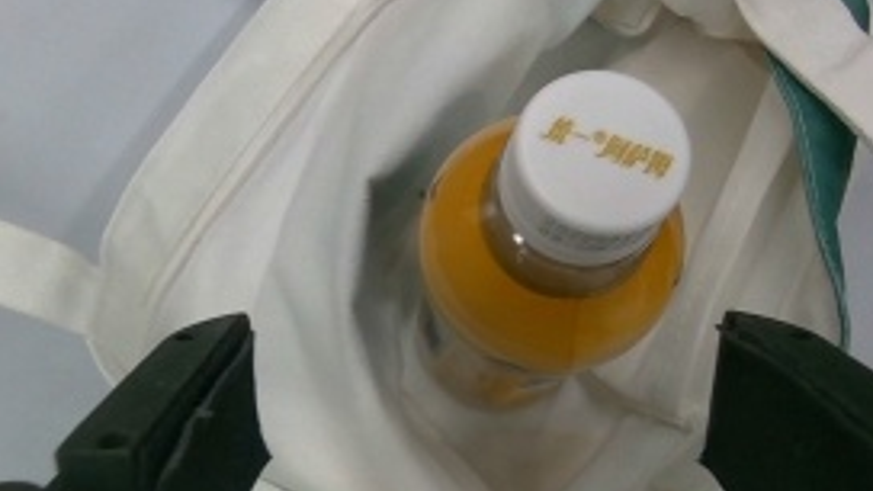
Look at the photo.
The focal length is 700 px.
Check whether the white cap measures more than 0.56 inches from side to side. Yes.
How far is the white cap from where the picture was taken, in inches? 4.5
